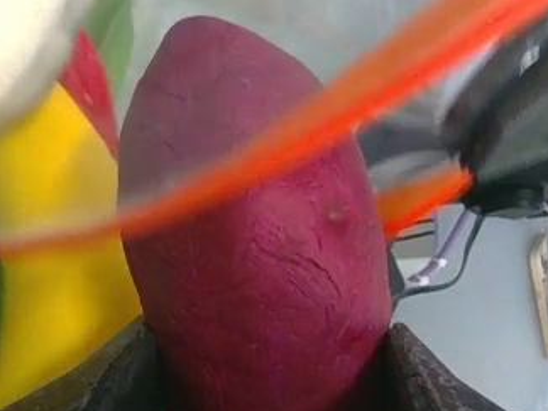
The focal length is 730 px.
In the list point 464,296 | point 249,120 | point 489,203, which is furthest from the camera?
point 464,296

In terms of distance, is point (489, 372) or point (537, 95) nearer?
point (537, 95)

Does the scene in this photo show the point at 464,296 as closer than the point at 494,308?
Yes

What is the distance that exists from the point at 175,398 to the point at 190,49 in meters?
0.059

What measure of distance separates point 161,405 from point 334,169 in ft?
0.185

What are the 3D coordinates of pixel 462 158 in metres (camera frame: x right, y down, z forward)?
(0.035, -0.009, 0.132)

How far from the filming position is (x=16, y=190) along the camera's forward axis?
0.551ft

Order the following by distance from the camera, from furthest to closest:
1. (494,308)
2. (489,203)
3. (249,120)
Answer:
(494,308) > (489,203) > (249,120)

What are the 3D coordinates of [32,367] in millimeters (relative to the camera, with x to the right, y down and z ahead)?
(-60, 41, 183)

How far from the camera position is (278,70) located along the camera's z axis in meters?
0.119

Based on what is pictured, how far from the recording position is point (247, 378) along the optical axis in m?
0.117

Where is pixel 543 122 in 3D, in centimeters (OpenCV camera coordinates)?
(4.8, -1.5, 12.7)

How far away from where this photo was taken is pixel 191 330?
0.118m

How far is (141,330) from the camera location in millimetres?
130

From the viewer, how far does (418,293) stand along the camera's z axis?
604 millimetres

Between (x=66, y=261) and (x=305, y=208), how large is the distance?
85mm

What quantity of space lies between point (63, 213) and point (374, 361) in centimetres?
8.2

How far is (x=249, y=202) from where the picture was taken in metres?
0.112

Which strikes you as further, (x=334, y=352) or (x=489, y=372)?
(x=489, y=372)

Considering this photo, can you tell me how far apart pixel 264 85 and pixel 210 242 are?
0.026 metres

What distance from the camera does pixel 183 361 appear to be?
121mm

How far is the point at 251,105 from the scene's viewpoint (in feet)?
0.374

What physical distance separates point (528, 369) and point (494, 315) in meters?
0.126
